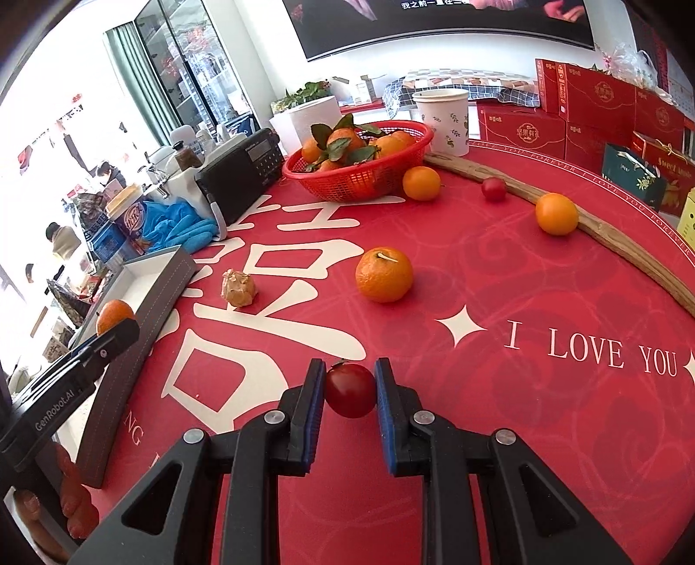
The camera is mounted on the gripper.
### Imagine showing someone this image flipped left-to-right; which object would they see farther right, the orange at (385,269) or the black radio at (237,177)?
the black radio

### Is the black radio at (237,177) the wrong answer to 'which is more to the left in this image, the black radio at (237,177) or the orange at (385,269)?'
no

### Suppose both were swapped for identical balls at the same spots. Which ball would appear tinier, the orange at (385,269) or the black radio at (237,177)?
the black radio

